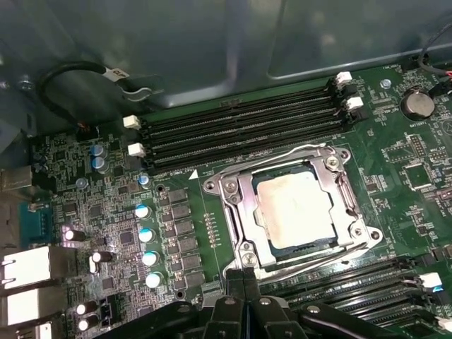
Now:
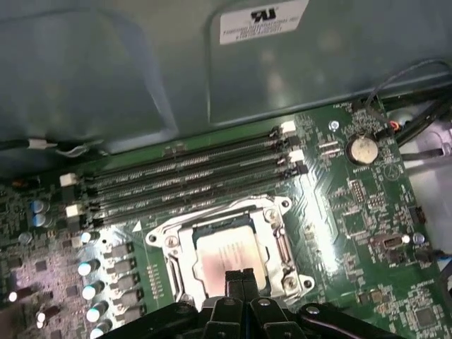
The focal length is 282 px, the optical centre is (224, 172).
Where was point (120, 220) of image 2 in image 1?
[176, 168]
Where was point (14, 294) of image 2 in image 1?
[70, 232]
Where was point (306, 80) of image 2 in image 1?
[367, 18]
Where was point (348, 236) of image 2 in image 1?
[413, 189]
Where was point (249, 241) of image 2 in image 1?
[311, 187]
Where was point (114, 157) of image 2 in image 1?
[172, 109]
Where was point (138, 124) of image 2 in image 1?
[204, 63]
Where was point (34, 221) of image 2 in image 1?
[93, 163]
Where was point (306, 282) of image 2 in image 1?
[373, 233]
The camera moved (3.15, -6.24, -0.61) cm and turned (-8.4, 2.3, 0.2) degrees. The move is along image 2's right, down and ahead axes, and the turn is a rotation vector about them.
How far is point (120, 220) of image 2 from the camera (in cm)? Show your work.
In image 1: (176, 168)
Lens distortion: small
Corrected for the turn = (176, 168) rotated by (8.4, -2.3, -0.2) degrees = (163, 126)
Disparity in y = 126 − 220 = -94 px
Pixels from centre = 126 − 172 = -46 px
Depth = (focal length × move down − pixels from centre × move ahead) / disparity = (282 × (-6.24) − (-46) × (-0.61)) / (-94) = (-1759.68 − 28.06) / (-94) = -1787.74 / (-94) = 19.0 cm
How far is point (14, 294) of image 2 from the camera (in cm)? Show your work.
In image 1: (70, 232)
Lens distortion: small
Corrected for the turn = (70, 232) rotated by (8.4, -2.3, -0.2) degrees = (58, 191)
Disparity in y = 191 − 294 = -103 px
Pixels from centre = 191 − 172 = 19 px
Depth = (focal length × move down − pixels from centre × move ahead) / disparity = (282 × (-6.24) − 19 × (-0.61)) / (-103) = (-1759.68 − (-11.59)) / (-103) = -1748.09 / (-103) = 17.0 cm
